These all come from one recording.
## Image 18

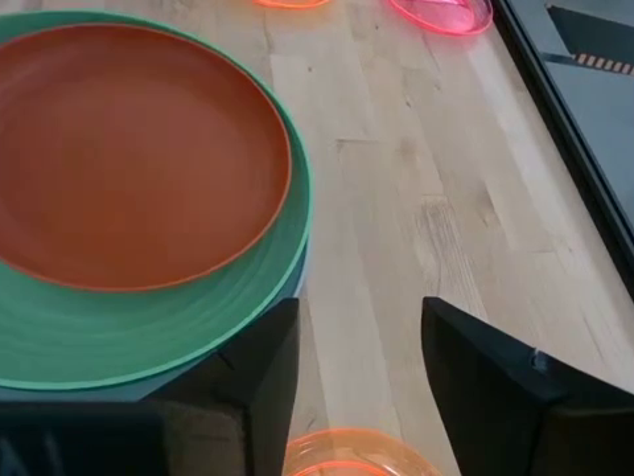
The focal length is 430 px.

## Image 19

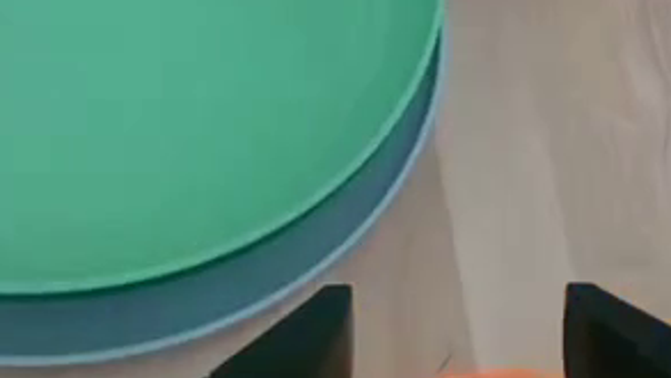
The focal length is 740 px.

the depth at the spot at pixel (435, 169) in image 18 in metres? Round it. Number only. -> 0.38
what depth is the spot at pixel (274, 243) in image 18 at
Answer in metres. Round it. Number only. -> 0.25
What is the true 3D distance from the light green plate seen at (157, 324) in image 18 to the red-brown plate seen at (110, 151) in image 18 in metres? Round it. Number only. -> 0.11
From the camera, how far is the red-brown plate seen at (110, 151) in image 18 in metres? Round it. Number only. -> 0.25
